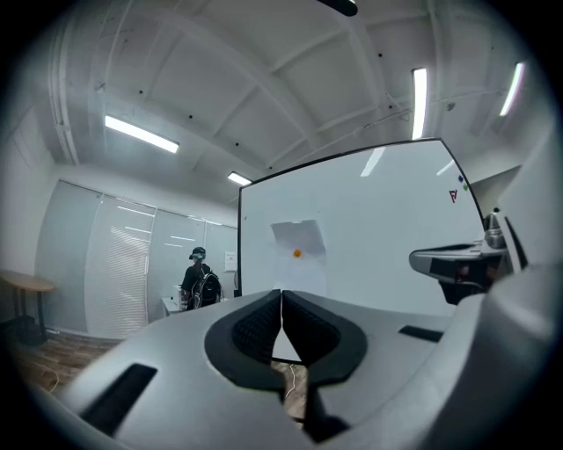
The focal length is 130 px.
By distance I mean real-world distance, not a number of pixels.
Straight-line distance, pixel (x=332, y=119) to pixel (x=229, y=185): 10.5 feet.
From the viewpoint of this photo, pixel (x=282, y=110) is 6.7 feet away.
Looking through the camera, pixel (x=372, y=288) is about 1.3 feet away.
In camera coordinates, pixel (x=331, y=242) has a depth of 1.7 feet.
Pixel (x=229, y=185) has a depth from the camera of 12.4 feet.
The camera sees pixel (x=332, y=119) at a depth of 7.5 feet.
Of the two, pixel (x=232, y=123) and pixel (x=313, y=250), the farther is pixel (x=232, y=123).
